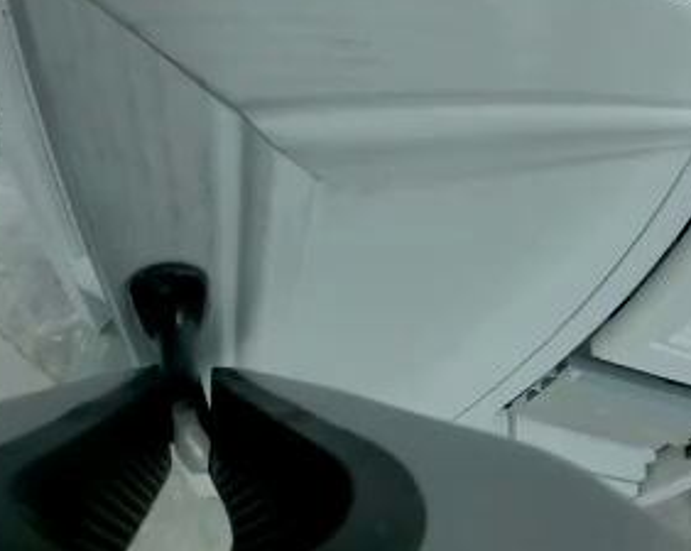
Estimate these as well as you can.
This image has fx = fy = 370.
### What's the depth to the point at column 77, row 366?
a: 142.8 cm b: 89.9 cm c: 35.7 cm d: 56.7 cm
d

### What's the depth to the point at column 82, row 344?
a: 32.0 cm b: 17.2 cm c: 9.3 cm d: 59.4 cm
d

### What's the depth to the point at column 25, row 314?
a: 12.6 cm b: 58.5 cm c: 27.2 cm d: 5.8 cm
b

